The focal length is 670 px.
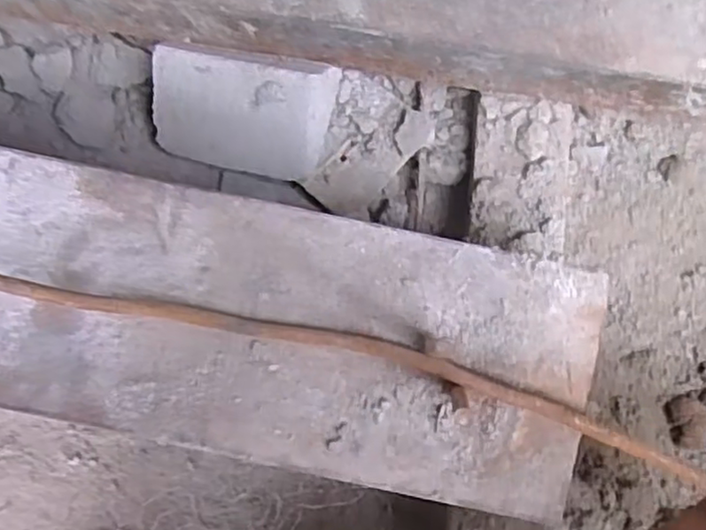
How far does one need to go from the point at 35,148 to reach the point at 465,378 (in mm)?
365

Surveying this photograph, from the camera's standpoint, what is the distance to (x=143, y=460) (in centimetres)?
45.7

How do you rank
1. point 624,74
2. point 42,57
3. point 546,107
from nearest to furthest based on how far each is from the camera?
point 624,74 → point 546,107 → point 42,57

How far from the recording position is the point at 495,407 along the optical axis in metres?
0.305

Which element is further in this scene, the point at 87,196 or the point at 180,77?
the point at 180,77

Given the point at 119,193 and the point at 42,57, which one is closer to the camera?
the point at 119,193

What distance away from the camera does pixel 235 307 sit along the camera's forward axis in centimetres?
31.6

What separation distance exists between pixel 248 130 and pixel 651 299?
0.295 m

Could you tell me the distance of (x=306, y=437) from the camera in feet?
1.015

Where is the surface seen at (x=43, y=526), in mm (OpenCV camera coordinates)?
(-210, 179, 455)

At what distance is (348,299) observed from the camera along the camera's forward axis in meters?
0.315

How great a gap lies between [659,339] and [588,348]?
0.178m

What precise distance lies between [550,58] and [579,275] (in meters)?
0.141

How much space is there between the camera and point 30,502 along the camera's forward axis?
1.502 ft

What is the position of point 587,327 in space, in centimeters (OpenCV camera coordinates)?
(11.0, 3.0, 30.7)

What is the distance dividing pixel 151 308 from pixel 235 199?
0.211ft

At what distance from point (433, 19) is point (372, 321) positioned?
183 mm

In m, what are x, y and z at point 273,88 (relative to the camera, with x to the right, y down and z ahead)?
(-0.048, -0.107, 0.421)

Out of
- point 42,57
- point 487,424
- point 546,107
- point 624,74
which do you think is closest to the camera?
point 487,424

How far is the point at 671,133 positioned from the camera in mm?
464

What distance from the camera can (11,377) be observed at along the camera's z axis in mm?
322

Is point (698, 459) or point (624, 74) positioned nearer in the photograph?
point (624, 74)

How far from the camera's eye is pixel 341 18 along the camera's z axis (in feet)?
1.279
